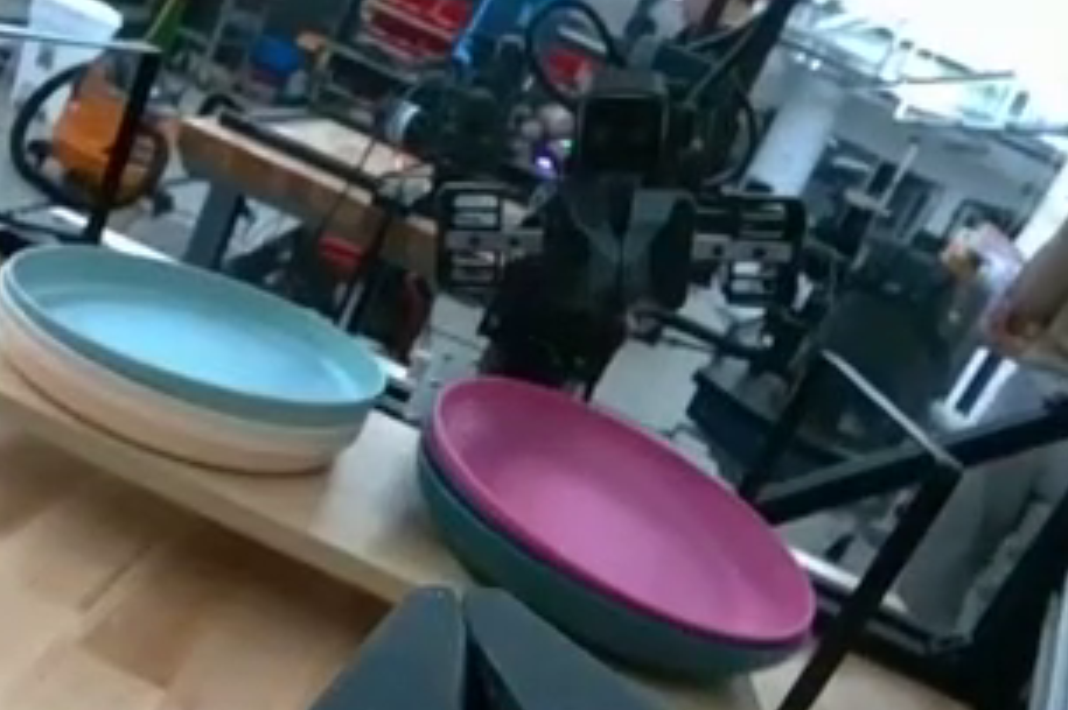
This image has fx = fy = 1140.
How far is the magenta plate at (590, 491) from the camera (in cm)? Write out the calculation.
Physical span ≈ 18.7 cm
Opposite edges: (434, 417), (813, 606)
Span in pixels = √((813 - 434)² + (606 - 417)²) = 424 px
Depth = focal length × physical span / span in pixels = 1140 × 18.7 / 424 = 50.3 cm
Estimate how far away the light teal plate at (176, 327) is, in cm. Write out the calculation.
Physical span ≈ 18.8 cm
Opposite edges: (6, 267), (372, 398)
Span in pixels = √((372 - 6)² + (398 - 267)²) = 389 px
Depth = focal length × physical span / span in pixels = 1140 × 18.8 / 389 = 55.1 cm
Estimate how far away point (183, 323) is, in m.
0.596
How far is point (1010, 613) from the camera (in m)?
0.736
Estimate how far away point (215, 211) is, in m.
2.037
